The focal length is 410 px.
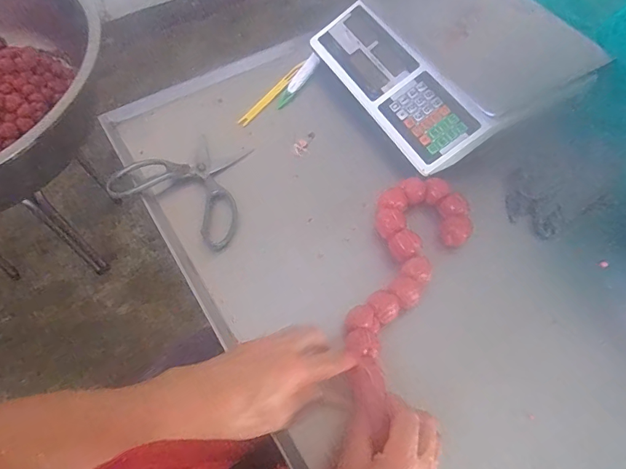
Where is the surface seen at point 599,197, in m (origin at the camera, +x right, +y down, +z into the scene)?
(0.377, -0.050, 0.551)

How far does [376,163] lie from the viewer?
0.582m

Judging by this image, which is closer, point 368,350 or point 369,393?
point 369,393

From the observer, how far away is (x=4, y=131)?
838 millimetres

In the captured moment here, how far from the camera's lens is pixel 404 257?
1.702 feet

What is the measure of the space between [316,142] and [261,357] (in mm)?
367

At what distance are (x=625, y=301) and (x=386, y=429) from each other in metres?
0.371

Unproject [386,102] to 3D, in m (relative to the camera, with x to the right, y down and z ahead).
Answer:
(0.109, -0.197, 0.605)

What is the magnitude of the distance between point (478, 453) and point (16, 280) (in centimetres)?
133.5

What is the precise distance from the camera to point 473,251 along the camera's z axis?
1.920 feet

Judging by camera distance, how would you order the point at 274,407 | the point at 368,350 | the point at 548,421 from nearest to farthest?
the point at 274,407, the point at 368,350, the point at 548,421

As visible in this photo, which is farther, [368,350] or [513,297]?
[513,297]

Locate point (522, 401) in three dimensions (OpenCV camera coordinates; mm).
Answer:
(256, 203, 515)

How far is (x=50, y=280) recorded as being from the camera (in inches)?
49.25

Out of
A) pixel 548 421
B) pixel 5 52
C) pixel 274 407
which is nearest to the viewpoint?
pixel 274 407

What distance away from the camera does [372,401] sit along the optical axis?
14.90 inches

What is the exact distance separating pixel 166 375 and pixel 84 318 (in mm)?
1061

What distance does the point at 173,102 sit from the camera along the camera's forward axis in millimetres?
637

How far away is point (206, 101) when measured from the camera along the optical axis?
648mm

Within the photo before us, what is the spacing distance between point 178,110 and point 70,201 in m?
0.942

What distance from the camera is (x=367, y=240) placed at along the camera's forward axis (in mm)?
565

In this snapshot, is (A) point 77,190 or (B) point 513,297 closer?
(B) point 513,297

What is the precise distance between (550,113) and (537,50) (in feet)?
0.336
